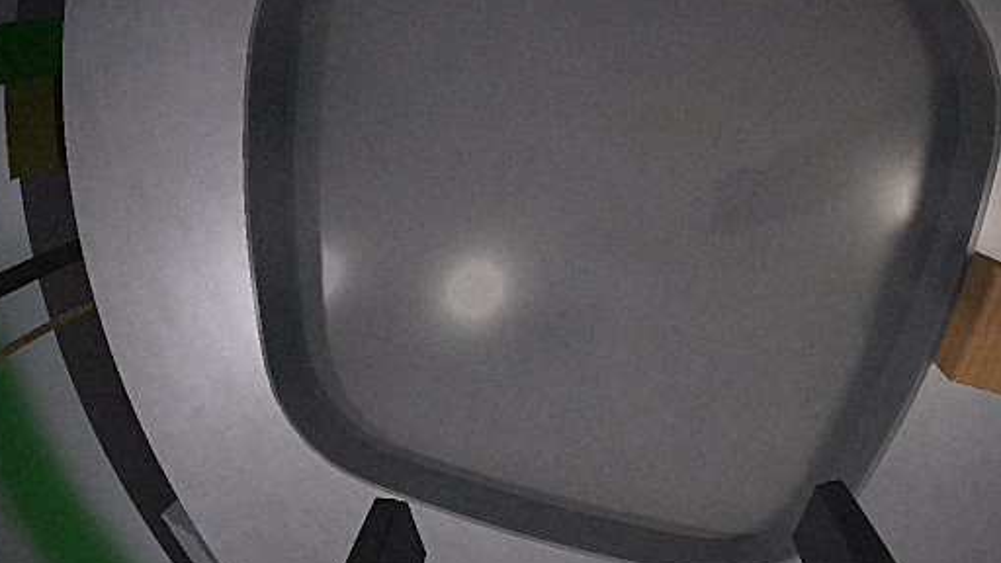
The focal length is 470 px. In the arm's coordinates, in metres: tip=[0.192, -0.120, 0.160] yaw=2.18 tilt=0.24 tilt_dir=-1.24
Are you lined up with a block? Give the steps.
Block: pixel (998, 329)
Spot straight below the gripper: (652, 323)
Gap right in the image ≈ 0.125 m
Gap up in the image ≈ 0.026 m
Image right, in the arm's axes = (cos(yaw), sin(yaw)) = (cos(2.18), sin(2.18)) = (-0.572, 0.820)
Image up, in the arm's axes = (-sin(yaw), cos(yaw)) = (-0.820, -0.572)
Move = gap right × image right + gap up × image up = 0.125 × (-0.572, 0.820) + 0.026 × (-0.820, -0.572) = (-0.093, 0.088) m
Target = tip + move = (0.192, -0.120) + (-0.093, 0.088) = (0.099, -0.032) m
Length of the move = √((-0.093)² + 0.088²) = 0.128 m
Lined up (within 0.02 m)? 0.128 ≥ 0.02, so no
